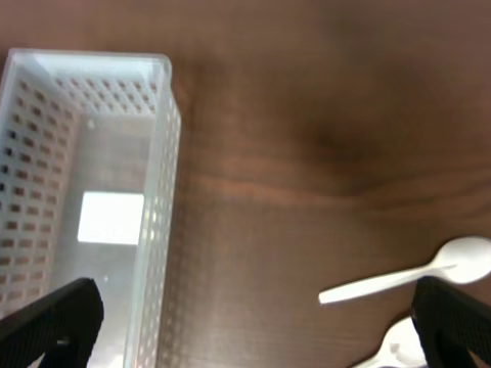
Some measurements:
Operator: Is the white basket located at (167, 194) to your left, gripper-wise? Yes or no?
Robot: Yes.
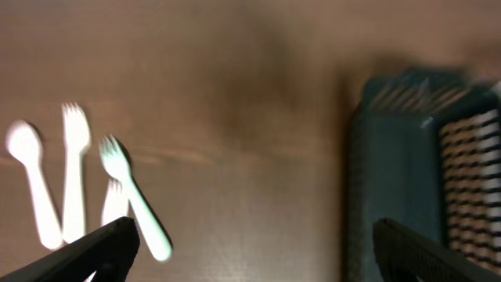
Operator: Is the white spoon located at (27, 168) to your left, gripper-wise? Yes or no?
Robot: Yes.
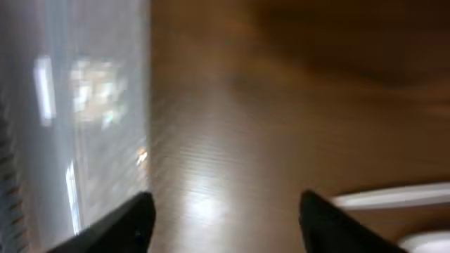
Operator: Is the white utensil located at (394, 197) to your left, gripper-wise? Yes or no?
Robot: No.
